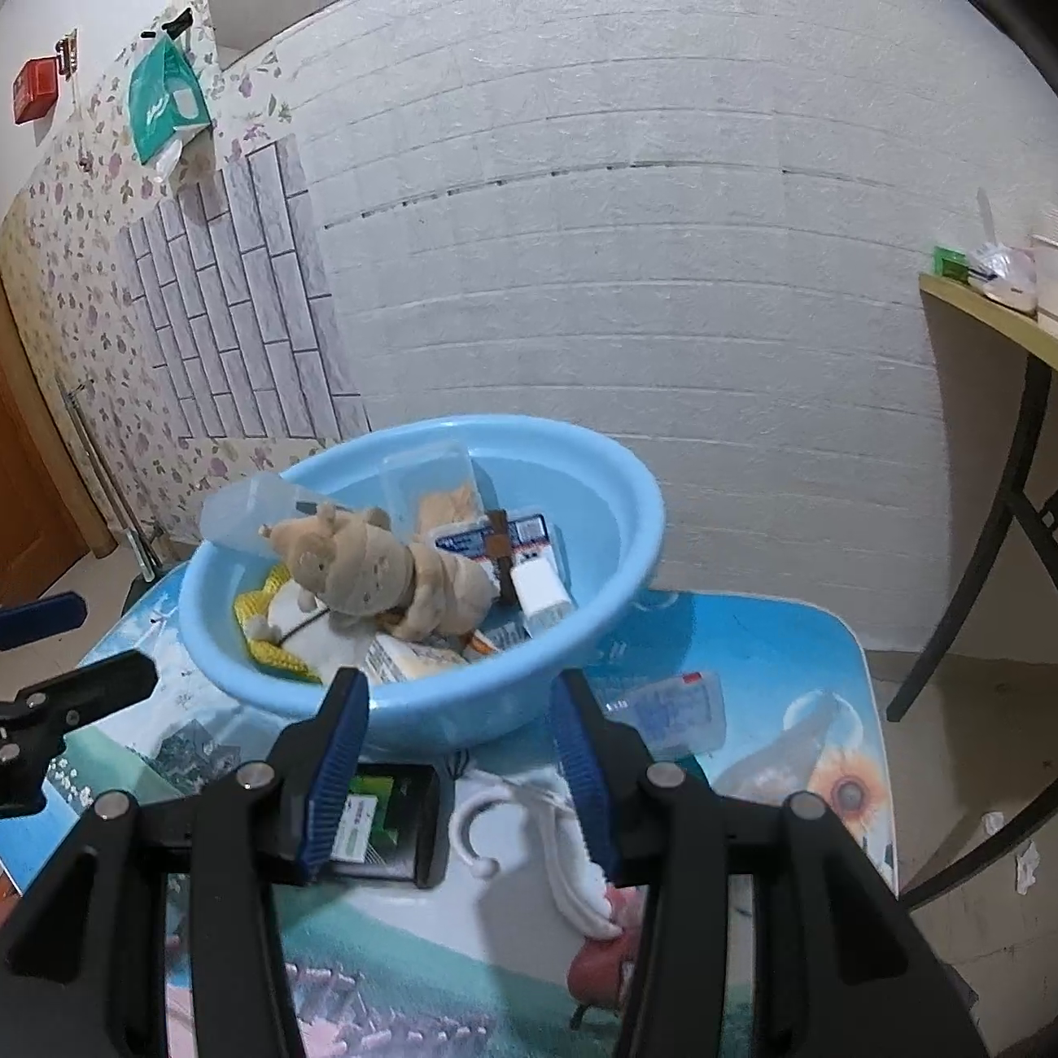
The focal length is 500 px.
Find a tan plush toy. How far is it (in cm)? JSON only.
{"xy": [341, 556], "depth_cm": 21.3}
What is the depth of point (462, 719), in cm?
19.9
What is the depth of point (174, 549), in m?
1.542
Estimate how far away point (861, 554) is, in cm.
61.1
